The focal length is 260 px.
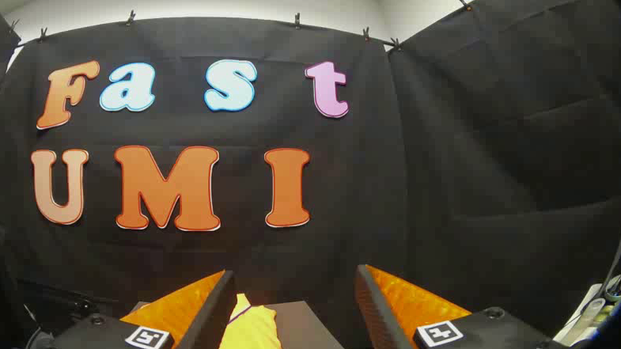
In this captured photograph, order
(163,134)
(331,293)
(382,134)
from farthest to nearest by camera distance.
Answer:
(382,134), (331,293), (163,134)

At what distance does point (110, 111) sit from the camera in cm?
79.0

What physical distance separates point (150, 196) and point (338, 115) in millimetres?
874

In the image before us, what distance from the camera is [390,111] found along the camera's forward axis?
121.7cm

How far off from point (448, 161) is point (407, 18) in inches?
81.20

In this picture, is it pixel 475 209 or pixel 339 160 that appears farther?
pixel 339 160

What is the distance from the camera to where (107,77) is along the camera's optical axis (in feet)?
2.653

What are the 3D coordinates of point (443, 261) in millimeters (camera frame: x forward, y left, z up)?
(957, -577, -431)

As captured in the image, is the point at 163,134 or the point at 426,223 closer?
the point at 163,134

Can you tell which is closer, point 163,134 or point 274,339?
point 274,339

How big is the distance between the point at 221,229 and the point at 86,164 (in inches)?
24.60

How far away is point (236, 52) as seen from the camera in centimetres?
103.8

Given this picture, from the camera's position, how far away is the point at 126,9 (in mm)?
1469

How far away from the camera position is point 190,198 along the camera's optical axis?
859 millimetres

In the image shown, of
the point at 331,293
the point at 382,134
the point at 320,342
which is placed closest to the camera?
the point at 320,342

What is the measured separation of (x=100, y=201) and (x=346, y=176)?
101.3 centimetres

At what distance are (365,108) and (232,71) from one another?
640 millimetres

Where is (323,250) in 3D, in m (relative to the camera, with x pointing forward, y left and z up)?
(1.036, -0.055, -0.362)

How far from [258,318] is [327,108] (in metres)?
0.975

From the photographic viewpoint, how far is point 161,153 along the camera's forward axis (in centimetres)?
84.5

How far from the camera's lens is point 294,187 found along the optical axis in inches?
40.04

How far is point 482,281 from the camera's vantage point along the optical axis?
76.9cm

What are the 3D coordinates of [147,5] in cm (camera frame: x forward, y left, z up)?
(155.0, 151.5, 183.7)
